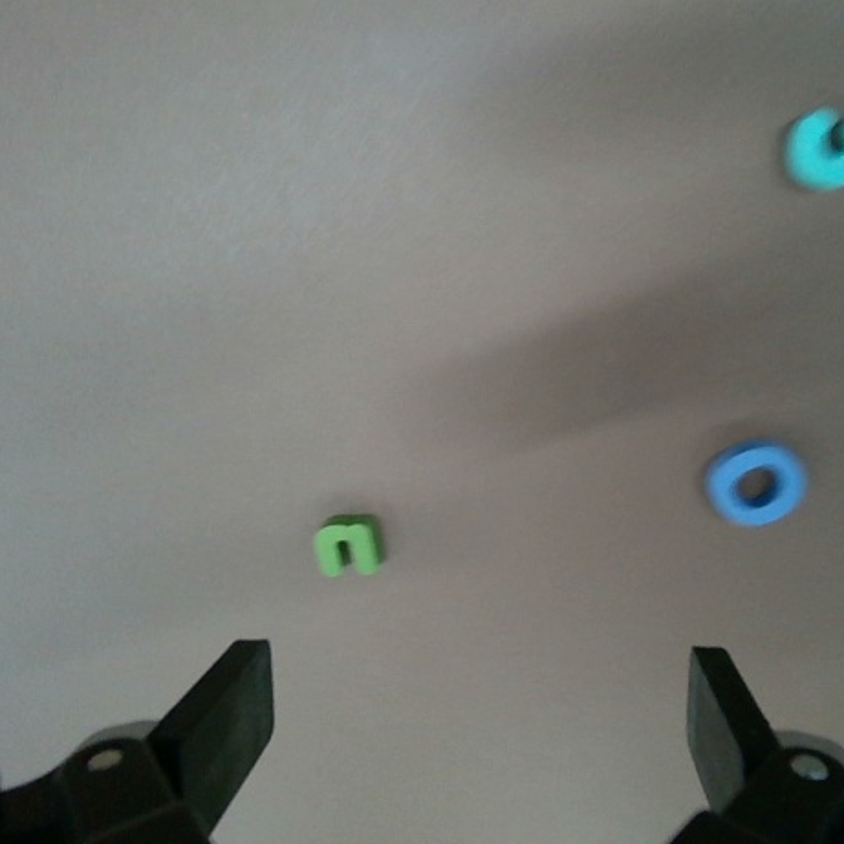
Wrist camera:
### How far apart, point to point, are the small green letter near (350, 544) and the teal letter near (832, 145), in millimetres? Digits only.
226

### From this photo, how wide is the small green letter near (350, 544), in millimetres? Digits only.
27

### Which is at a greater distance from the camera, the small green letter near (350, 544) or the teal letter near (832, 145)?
small green letter

